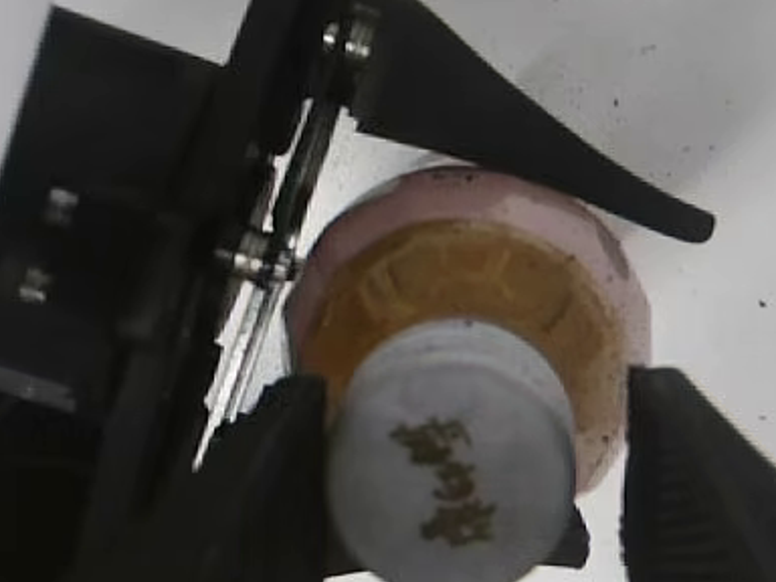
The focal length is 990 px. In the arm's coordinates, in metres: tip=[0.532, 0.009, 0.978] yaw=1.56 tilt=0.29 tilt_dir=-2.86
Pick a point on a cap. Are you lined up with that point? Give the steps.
Cap: pixel (447, 483)
Where the gripper would land: (478, 449)
Offset right in the picture ≈ -0.003 m
Offset up in the picture ≈ -0.001 m
Picture right, in the arm's axes = (cos(yaw), sin(yaw)) = (cos(1.56), sin(1.56)) = (0.011, 1.000)
Picture up, in the arm's axes = (-sin(yaw), cos(yaw)) = (-1.000, 0.011)
Move = offset right × picture right + offset up × picture up = -0.003 × (0.011, 1.000) + (-0.001) × (-1.000, 0.011) = (0.001, -0.003) m
New position = tip + move = (0.532, 0.009) + (0.001, -0.003) = (0.533, 0.006) m
Length of the move = √(0.001² + (-0.003)²) = 0.003 m
Lined up (within 0.02 m)? 0.003 < 0.02, so yes
